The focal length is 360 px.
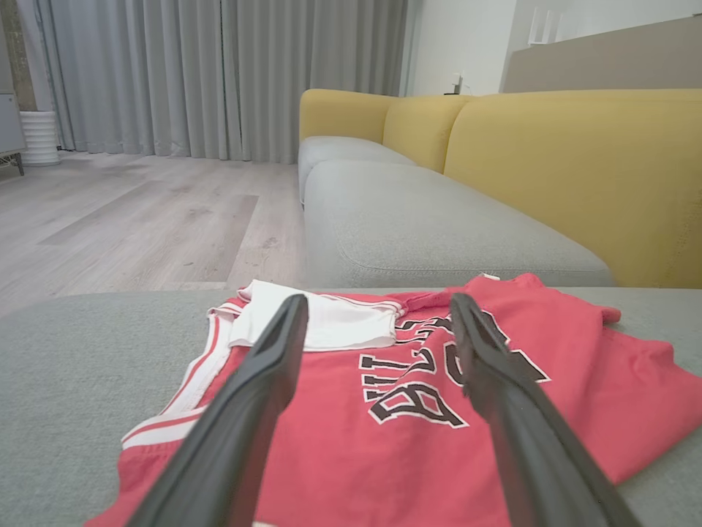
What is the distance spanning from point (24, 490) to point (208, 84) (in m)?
3.625

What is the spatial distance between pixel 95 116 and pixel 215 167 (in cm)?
117.6

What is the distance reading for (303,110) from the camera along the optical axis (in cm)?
269.0

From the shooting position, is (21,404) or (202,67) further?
(202,67)

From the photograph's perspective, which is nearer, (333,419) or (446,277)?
(333,419)

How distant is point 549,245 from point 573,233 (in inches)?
8.25

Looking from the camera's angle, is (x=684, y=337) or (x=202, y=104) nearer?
(x=684, y=337)

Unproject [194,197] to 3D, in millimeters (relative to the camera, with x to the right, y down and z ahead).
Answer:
(-901, -379, 2146)

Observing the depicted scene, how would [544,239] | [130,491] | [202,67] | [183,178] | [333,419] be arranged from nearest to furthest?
[130,491], [333,419], [544,239], [183,178], [202,67]

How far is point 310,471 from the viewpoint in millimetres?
182

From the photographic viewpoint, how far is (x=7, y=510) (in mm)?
165

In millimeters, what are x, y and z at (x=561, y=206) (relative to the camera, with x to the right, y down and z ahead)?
(531, -145, 866)

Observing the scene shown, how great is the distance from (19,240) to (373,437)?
174.5cm

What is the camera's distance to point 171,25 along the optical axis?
301.6 cm

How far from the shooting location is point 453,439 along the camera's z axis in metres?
0.204

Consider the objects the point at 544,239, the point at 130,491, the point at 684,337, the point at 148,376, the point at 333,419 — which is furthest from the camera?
the point at 544,239

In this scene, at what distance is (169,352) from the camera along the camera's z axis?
284 mm

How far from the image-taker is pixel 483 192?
1.258 m

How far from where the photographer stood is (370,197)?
2.839ft

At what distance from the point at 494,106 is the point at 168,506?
4.724 ft

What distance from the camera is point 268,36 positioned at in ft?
10.362

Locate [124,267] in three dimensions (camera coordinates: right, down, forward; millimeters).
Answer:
(-757, 15, 1245)

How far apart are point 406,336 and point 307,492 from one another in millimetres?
157
